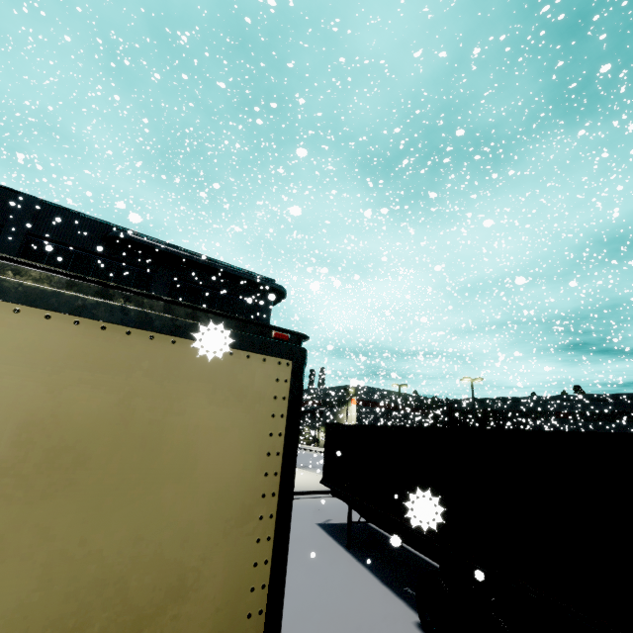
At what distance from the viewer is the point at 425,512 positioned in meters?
1.69

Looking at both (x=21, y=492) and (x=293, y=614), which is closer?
(x=21, y=492)

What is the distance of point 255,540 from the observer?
1.90 metres

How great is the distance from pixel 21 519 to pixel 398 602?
8.11 metres

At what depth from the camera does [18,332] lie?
4.99 feet

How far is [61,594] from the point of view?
140 centimetres

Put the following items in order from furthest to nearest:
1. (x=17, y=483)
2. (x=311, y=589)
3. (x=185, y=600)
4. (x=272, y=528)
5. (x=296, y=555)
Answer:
(x=296, y=555) > (x=311, y=589) > (x=272, y=528) > (x=185, y=600) > (x=17, y=483)

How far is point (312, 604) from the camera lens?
6434 millimetres

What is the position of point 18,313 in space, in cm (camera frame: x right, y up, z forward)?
(-145, 2, 154)

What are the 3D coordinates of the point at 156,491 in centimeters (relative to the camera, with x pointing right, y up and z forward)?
(-85, -93, 168)

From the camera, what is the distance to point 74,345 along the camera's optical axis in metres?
1.63

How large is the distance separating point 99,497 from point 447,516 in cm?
678

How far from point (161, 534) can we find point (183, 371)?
2.77 feet

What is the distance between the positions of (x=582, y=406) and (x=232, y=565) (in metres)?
60.2

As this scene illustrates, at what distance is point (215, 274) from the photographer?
23562mm

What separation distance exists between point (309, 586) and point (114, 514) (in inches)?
303

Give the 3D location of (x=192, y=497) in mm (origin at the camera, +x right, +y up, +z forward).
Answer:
(-693, -1008, 1767)

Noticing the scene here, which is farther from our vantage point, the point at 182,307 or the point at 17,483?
the point at 182,307

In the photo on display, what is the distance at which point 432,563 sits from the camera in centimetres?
911

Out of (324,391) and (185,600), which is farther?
(324,391)

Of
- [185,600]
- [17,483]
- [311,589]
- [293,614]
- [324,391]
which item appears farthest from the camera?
[324,391]

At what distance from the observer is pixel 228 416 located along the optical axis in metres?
1.98

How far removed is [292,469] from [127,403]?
44.0 inches
